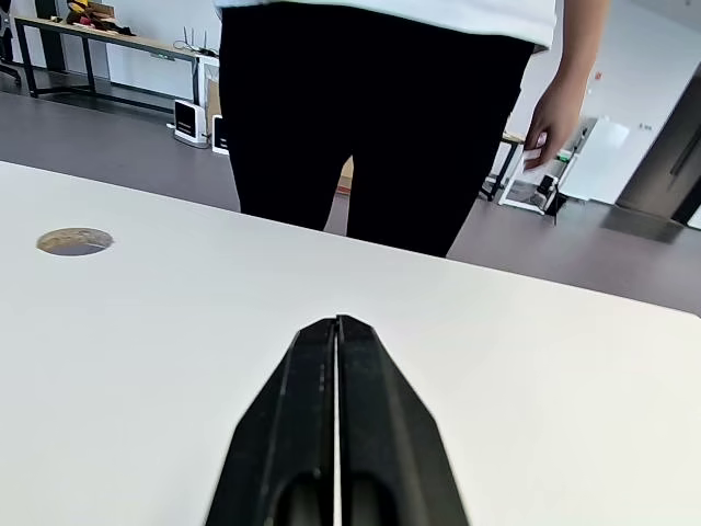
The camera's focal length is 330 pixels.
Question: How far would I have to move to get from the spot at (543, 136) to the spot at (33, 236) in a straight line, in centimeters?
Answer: Approximately 59.6cm

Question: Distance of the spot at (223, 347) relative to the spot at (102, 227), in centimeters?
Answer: Approximately 17.4cm

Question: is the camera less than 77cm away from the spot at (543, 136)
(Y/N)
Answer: Y

